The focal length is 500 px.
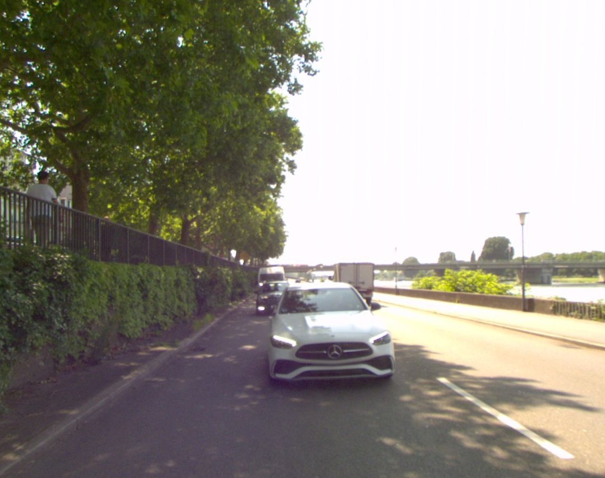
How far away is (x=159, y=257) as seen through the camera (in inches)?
605

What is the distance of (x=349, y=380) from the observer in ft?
23.0

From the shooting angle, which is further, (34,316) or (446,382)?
(446,382)

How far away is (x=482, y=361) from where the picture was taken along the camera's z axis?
967cm

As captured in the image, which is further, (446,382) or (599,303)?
(599,303)

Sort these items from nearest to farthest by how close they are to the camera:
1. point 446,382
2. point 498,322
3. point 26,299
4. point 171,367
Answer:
point 26,299 → point 446,382 → point 171,367 → point 498,322

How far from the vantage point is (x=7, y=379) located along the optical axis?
214 inches

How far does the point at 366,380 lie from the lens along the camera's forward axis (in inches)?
276

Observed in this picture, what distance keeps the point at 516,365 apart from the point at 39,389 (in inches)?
321

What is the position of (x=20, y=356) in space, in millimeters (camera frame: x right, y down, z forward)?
(-3187, 1324, 5352)

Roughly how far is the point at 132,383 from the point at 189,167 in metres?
15.8

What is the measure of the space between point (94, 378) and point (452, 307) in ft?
66.2

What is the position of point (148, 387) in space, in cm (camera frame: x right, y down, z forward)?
(-253, 240, 780)

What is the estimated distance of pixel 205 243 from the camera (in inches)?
2178

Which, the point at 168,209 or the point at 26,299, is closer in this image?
the point at 26,299

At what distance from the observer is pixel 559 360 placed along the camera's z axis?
10.1 meters

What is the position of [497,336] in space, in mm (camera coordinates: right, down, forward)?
(5371, 2752, 14073)

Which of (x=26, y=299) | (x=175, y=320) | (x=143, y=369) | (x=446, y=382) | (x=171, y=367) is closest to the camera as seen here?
(x=26, y=299)

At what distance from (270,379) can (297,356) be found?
91cm

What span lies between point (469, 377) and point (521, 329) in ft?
26.7

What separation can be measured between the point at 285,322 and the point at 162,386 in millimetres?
2260

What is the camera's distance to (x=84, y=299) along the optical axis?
7908 millimetres

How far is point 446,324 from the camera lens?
17397 mm
